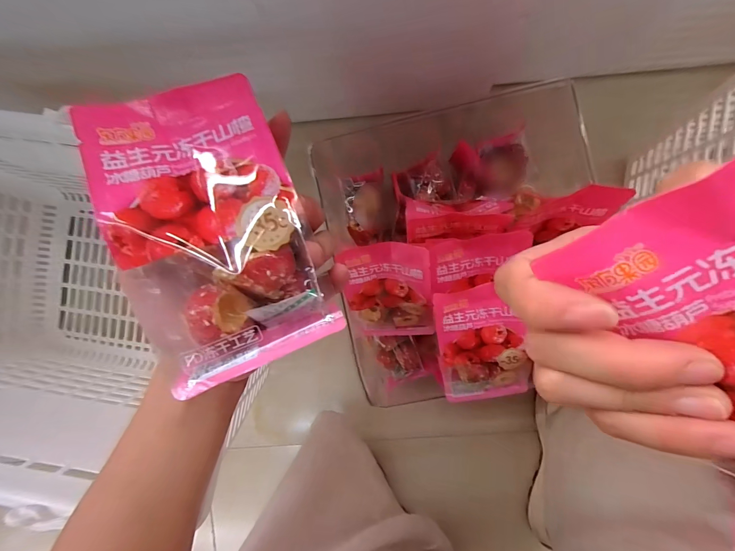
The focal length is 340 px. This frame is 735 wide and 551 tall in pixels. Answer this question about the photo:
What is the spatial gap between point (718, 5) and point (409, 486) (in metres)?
0.66

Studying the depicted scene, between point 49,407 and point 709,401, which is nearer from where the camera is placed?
point 709,401

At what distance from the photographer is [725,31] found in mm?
357

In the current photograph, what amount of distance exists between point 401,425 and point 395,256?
30.4 centimetres

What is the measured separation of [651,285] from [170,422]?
242mm

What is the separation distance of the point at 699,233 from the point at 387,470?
0.48 m

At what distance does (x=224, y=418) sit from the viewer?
0.732 ft

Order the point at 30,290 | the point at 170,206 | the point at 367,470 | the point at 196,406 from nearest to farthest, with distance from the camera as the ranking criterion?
1. the point at 170,206
2. the point at 196,406
3. the point at 367,470
4. the point at 30,290

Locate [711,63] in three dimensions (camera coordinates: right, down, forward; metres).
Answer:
(0.383, -0.236, 0.377)

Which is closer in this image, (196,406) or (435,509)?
(196,406)

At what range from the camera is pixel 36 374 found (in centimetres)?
46.0

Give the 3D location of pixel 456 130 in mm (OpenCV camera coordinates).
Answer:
(101, -165, 386)

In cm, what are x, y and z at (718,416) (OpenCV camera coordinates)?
(10.6, 4.3, 10.2)

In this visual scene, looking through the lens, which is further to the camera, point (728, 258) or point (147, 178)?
point (147, 178)

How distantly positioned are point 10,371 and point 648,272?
2.131 ft

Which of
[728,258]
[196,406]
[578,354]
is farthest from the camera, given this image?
[196,406]

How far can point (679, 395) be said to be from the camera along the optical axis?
108mm

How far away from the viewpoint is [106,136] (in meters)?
0.15

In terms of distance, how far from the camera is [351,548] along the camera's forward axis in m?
0.20

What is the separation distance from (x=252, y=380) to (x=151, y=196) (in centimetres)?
27.0

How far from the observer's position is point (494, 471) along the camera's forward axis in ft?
1.48

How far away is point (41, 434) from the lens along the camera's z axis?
0.52 metres

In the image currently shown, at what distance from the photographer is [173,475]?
0.21 metres
